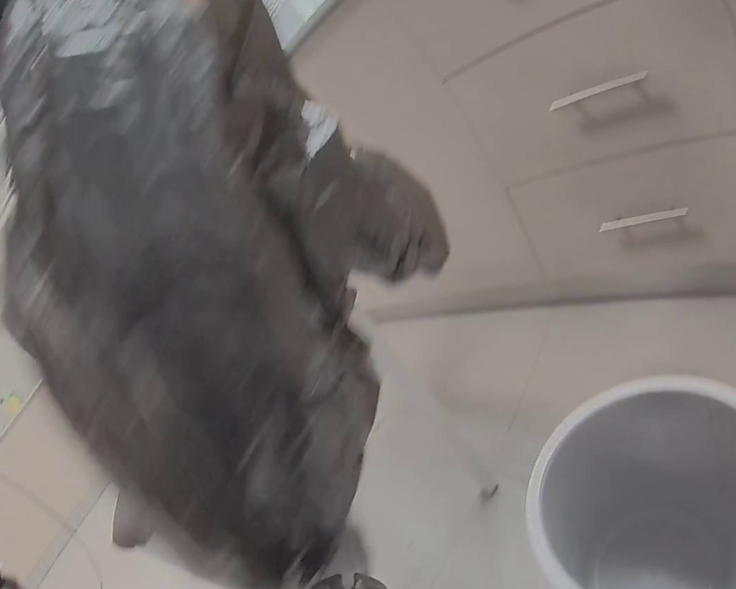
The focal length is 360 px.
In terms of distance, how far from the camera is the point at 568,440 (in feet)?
0.990

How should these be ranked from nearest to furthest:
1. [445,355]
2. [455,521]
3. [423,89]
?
1. [455,521]
2. [423,89]
3. [445,355]

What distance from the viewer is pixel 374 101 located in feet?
2.277

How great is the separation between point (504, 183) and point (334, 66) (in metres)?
0.391

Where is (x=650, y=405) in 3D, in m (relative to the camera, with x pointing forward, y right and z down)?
(0.292, 0.280, 0.091)

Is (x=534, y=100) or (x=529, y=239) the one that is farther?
(x=529, y=239)

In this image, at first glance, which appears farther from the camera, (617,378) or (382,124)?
(382,124)

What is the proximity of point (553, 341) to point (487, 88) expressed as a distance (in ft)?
1.715

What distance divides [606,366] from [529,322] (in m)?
0.255

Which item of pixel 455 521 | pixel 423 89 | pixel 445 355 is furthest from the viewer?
pixel 445 355

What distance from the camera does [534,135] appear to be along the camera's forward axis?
0.585m

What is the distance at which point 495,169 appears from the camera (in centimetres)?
66.7

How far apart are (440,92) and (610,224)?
372mm

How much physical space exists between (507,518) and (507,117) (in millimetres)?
663

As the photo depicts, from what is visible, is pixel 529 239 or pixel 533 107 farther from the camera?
pixel 529 239

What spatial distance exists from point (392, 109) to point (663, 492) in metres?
0.749

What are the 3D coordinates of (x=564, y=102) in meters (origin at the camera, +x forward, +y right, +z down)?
(0.521, 0.304, -0.312)

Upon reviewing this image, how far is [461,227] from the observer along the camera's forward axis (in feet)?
2.620

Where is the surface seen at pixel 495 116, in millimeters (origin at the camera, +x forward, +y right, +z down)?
(600, 216, -310)

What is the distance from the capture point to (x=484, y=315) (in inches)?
39.38

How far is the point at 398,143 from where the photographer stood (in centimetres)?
73.4

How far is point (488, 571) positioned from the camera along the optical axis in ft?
1.400

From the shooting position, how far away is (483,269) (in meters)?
0.842
